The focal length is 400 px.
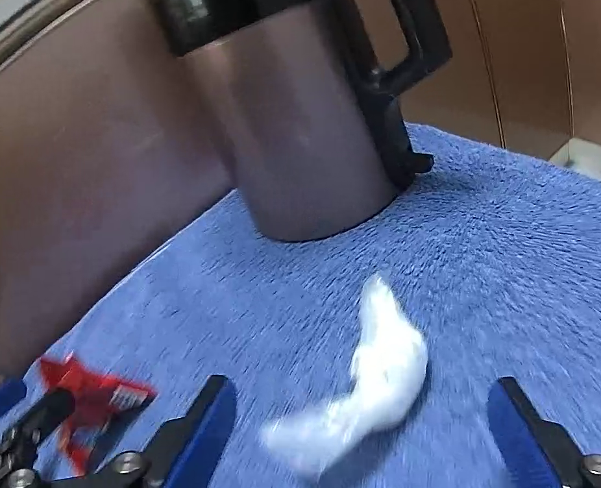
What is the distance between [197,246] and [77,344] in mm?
160

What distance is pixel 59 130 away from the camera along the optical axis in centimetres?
33.9

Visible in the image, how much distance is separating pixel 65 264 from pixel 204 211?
17.4cm

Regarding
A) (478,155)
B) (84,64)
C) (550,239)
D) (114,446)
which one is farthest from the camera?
(84,64)

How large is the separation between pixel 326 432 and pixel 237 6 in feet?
0.756

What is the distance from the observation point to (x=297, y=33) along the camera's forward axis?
8.62 inches

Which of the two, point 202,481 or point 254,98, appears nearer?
point 202,481

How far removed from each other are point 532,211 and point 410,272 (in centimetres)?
9.2

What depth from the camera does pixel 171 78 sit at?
377 mm

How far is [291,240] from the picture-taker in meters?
0.310

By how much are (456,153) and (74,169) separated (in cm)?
36.5

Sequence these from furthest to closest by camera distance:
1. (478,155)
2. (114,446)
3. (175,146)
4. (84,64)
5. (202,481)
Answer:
(175,146), (84,64), (478,155), (114,446), (202,481)

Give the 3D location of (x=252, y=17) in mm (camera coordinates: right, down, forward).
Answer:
(-33, -135, 211)

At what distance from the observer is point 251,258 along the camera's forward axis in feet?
1.046

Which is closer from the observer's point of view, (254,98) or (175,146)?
(254,98)

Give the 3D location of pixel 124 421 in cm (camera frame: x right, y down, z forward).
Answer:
(-13.1, 12.2, 24.7)

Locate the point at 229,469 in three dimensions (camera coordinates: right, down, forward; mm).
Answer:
(-42, 118, 188)

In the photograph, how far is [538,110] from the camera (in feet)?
2.312

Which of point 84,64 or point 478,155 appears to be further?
point 84,64

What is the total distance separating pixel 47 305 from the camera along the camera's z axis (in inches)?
15.38

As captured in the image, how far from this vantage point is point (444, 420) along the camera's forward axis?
160 millimetres

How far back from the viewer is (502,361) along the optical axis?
0.168 metres

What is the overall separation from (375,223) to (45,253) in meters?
0.345
